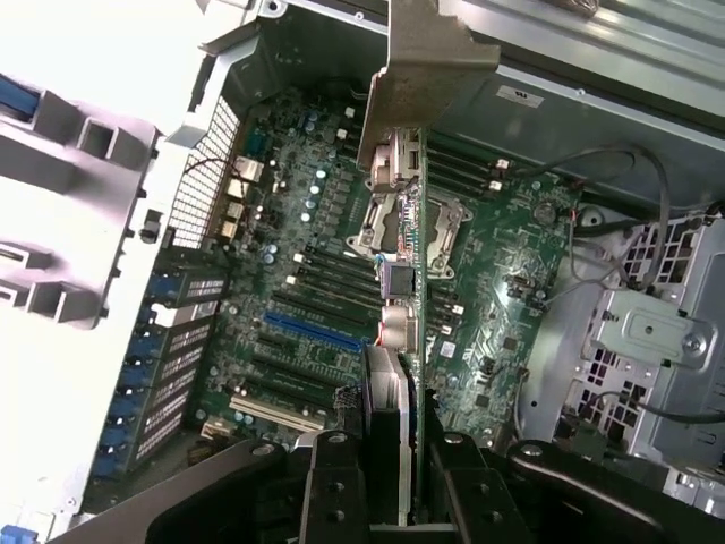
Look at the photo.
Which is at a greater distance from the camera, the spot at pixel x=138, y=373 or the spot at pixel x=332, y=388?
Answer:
The spot at pixel x=332, y=388, I'd say.
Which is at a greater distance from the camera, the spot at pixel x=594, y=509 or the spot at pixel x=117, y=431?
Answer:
The spot at pixel x=117, y=431, I'd say.
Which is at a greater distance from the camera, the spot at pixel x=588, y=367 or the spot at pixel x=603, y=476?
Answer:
The spot at pixel x=588, y=367, I'd say.
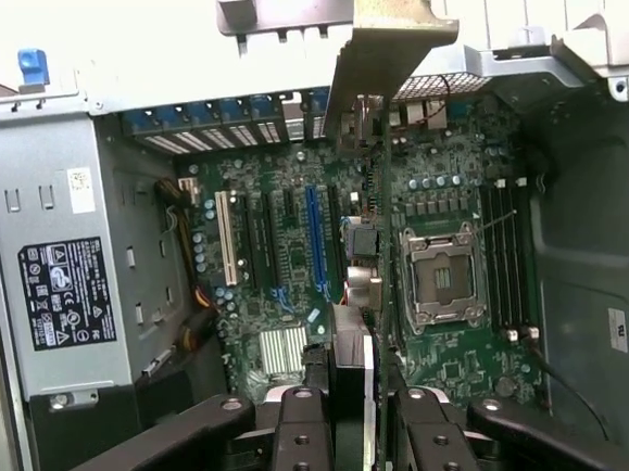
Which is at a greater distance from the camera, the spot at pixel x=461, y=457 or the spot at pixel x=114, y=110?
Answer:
The spot at pixel x=114, y=110, I'd say.
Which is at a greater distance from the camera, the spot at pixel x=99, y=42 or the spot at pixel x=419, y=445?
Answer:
The spot at pixel x=99, y=42, I'd say.
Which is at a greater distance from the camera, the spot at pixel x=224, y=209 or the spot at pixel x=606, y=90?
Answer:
The spot at pixel x=224, y=209, I'd say.
